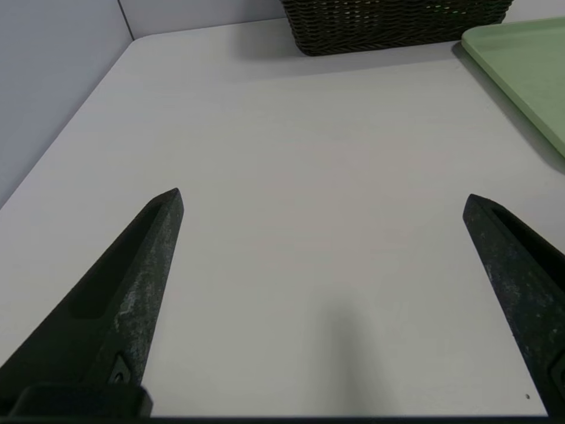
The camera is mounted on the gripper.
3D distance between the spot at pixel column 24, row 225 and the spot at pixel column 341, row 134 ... 25 centimeters
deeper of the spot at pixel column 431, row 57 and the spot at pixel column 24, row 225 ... The spot at pixel column 431, row 57
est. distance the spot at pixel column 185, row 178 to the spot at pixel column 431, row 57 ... 29 centimeters
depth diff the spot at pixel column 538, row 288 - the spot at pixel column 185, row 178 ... -21 centimeters
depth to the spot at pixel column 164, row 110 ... 39 centimeters
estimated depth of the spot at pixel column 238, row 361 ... 18 centimeters
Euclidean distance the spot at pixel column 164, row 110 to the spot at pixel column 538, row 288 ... 37 centimeters
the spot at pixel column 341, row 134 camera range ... 31 centimeters
